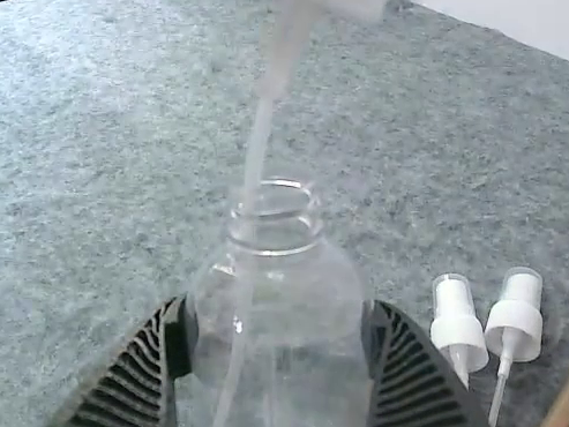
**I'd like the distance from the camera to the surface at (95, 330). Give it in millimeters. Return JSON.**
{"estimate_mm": 261}

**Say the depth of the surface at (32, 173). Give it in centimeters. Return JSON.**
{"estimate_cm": 34.7}

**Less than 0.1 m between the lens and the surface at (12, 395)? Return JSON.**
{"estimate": false}

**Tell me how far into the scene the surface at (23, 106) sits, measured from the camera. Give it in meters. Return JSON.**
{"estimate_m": 0.403}

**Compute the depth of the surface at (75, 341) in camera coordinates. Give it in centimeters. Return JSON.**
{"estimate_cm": 25.8}

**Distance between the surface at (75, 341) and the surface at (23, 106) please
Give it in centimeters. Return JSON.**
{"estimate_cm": 22.6}

